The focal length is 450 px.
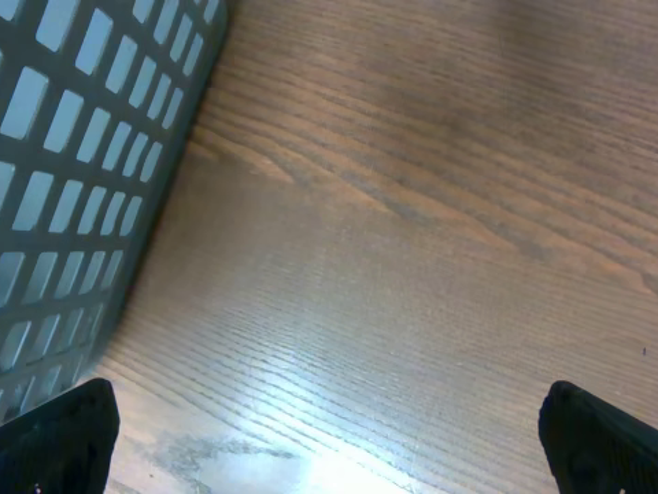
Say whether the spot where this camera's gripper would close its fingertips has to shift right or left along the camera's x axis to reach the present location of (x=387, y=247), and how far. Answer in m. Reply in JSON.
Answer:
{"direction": "right", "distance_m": 0.043}

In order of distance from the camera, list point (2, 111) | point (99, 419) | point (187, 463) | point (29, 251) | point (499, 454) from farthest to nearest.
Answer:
point (187, 463), point (499, 454), point (29, 251), point (2, 111), point (99, 419)

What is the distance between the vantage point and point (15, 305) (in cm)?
20.3

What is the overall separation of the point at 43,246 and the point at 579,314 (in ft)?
1.039

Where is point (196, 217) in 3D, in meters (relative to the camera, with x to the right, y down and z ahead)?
(-0.099, -0.022, 0.332)

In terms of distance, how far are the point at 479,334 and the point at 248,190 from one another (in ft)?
0.630

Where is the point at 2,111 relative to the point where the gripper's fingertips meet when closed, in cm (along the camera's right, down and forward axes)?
(-11.5, -8.2, 6.2)

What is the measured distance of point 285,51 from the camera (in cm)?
33.0

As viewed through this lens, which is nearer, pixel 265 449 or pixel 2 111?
pixel 2 111

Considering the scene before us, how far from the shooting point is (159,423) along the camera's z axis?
32.8 cm

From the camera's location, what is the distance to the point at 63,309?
0.802 feet

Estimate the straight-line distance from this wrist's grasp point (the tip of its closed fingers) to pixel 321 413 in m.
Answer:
0.234

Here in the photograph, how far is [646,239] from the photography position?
29.2cm

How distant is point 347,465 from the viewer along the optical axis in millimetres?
310

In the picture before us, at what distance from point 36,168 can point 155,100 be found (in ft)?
0.305

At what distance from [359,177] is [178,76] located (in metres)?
0.136

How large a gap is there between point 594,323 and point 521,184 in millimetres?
103

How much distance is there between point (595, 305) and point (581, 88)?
0.481 feet

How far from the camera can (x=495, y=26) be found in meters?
0.311

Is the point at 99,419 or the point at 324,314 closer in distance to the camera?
the point at 99,419

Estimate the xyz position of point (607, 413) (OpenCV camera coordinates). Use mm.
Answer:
(48, 29, 76)

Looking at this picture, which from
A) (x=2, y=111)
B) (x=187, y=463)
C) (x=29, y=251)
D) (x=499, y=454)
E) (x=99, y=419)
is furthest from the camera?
(x=187, y=463)

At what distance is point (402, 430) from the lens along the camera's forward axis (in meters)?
0.306

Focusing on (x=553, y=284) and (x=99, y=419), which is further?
(x=553, y=284)

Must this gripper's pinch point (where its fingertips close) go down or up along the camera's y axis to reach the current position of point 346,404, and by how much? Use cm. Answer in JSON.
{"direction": "down", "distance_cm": 7.6}

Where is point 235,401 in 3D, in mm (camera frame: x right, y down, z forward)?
(-68, 112, 322)

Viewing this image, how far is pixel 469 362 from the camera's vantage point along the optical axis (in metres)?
0.303
